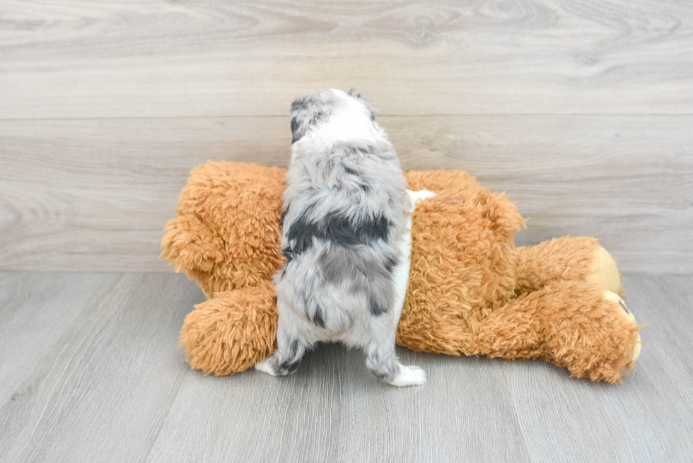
The overall length of the brown plush teddy bear at (x=440, y=279) works out to 56cm.
The width of the brown plush teddy bear at (x=440, y=279) is 20cm.
The true width of the puppy at (x=342, y=238) is 14cm.
